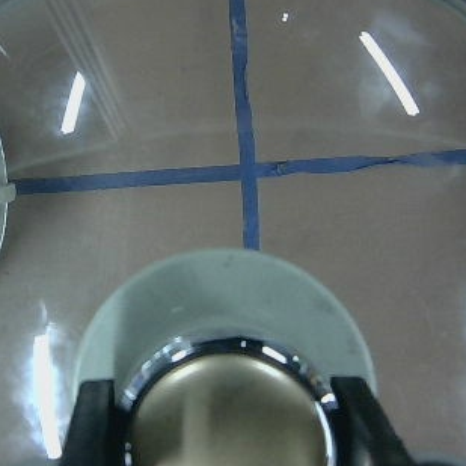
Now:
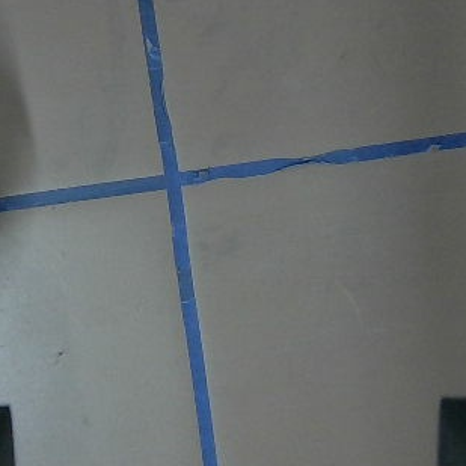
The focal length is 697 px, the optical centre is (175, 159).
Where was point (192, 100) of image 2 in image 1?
[276, 88]
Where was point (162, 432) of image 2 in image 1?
hidden
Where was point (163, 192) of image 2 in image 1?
[237, 182]
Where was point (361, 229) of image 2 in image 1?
[441, 237]
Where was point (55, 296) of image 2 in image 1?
[114, 284]
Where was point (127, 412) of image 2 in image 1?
hidden
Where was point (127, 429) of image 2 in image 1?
hidden
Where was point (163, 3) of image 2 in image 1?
out of view
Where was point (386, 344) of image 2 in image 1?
[457, 358]
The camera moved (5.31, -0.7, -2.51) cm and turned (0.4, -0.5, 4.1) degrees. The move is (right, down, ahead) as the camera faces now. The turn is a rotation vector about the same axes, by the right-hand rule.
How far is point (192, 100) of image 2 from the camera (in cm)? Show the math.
Same point in image 1: (276, 88)
Lens distortion: small
Without the rotation = (276, 88) rotated by (-0.4, 0.5, -4.1) degrees = (277, 86)
Shift in x = 277 - 192 = 85 px
Pixels from centre = 277 - 175 = 102 px
Depth = (focal length × move right - pixels from centre × move ahead) / shift = (697 × 5.31 - 102 × (-2.51)) / 85 = (3701.07 - (-256.02)) / 85 = 3957.09 / 85 = 46.6 cm
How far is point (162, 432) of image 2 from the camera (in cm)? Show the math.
Same point in image 1: hidden, so can't triangulate
Depth by eye ≈ 48.7 cm
